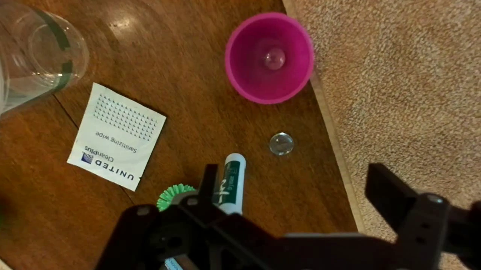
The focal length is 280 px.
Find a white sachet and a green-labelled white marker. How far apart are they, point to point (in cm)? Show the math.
White sachet: pixel (117, 139), depth ≈ 23.9 cm
Green-labelled white marker: pixel (233, 181), depth ≈ 19.6 cm
Gap in the image plane ≈ 10.6 cm
Depth gap = 23.9 - 19.6 = 4.3 cm
Total distance = √(gap in the image plane² + depth gap²) = √(10.6² + 4.3²) = 11.4 cm
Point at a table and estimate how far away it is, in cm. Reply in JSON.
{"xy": [199, 94], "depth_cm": 22.6}
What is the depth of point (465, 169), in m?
0.238
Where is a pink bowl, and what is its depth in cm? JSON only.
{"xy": [248, 65], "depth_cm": 20.7}
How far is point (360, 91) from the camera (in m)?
0.219
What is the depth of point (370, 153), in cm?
23.8
